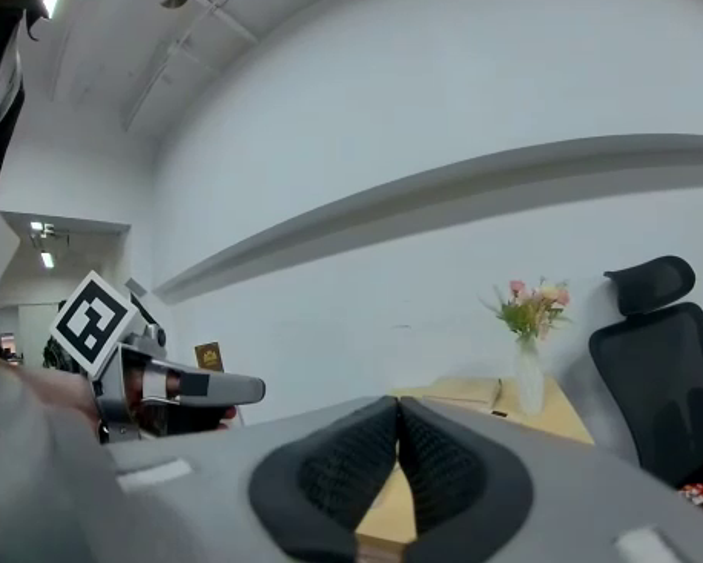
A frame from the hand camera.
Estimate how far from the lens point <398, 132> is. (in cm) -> 73 cm
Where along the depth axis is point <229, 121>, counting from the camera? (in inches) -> 52 in
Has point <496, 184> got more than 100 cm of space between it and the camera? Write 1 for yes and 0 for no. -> 0
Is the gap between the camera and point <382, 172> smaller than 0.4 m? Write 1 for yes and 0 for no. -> 0
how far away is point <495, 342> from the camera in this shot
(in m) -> 0.71 m
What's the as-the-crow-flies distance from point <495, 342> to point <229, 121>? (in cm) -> 193 cm
